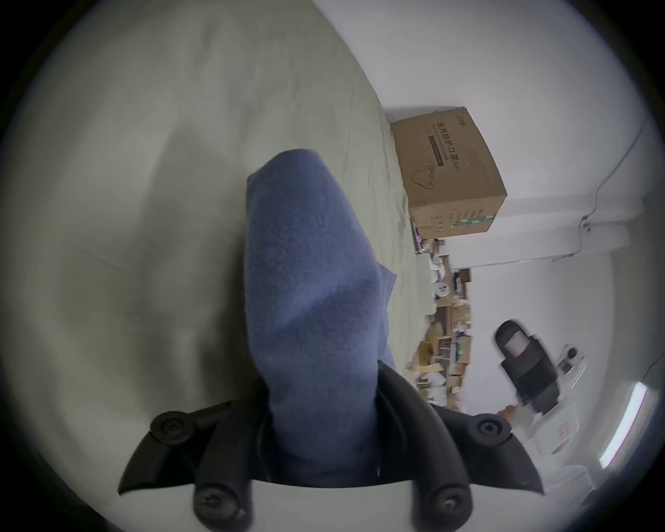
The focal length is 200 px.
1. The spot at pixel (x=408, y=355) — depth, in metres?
approximately 0.534 m
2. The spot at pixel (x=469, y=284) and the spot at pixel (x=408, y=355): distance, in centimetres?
approximately 300.1 cm
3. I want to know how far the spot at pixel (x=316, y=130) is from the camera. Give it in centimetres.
approximately 19.4 cm
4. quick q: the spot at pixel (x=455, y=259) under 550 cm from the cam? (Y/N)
Y
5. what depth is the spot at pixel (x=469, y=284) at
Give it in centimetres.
approximately 275.2 cm
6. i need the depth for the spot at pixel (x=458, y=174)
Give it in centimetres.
approximately 73.2 cm
